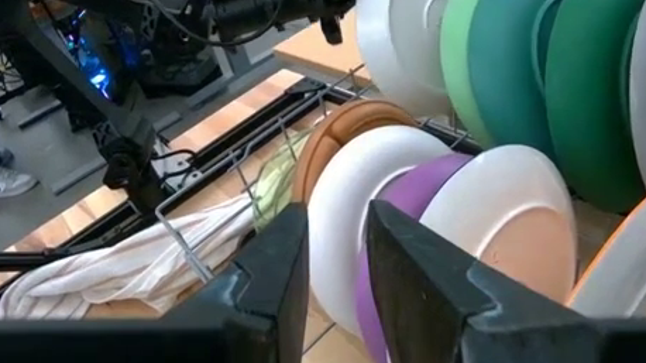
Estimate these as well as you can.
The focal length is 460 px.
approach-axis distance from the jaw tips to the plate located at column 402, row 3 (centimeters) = 42.7
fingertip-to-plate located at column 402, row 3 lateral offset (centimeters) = 9.8 right
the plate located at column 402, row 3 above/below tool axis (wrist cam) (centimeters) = 2.8 up
